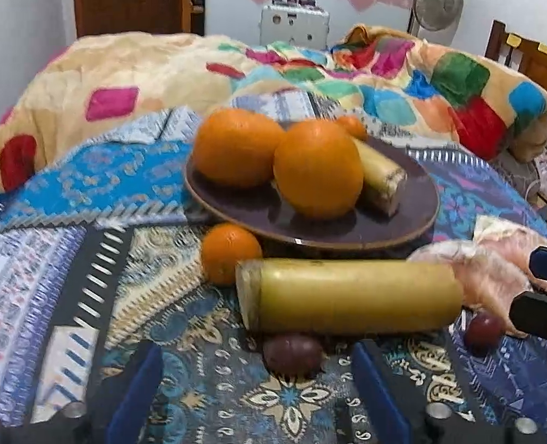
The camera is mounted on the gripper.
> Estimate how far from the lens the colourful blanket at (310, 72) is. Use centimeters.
68.2 centimetres
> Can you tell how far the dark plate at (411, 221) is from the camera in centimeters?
20.9 centimetres
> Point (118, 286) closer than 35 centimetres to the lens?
yes
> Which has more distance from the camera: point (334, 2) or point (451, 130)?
point (334, 2)
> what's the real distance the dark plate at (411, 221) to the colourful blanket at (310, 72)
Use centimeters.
58.1 centimetres
